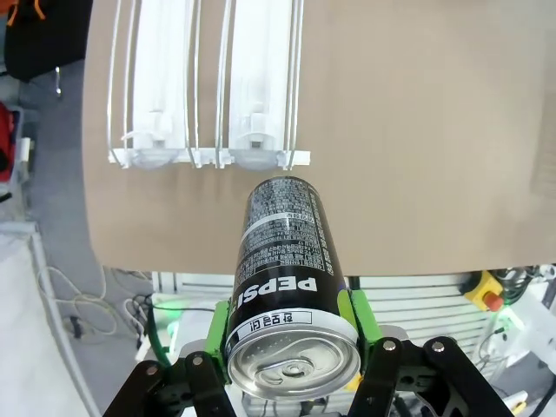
> depth from camera for the spot at <71, 384>
A rough figure will do.
The spot at <71, 384> sits about 152 cm away.
> Let me know the depth of the spot at <408, 363>. A rough figure will do.
That's 10 cm.
> From the camera's point of view, which is nearer: the spot at <380, 128> or the spot at <200, 33>?
the spot at <200, 33>
> I need the actual distance from the spot at <71, 384> to the spot at <308, 280>, not the on-screen one. A rough figure will do.
It comes to 221 cm.
> Checking: how far is the spot at <468, 403> from my camera right now? A rough figure will do.
The camera is 7 cm from the spot at <468, 403>.
> What's the depth to the spot at <341, 193>? A rough figure will do.
40 cm.
> How far is the spot at <308, 280> from where the picture was taken? A rough figure will do.
Around 12 cm.
> How far apart are the spot at <200, 33> and the spot at <468, 403> in real space, point to point? A rough figure will do.
They're about 39 cm apart.
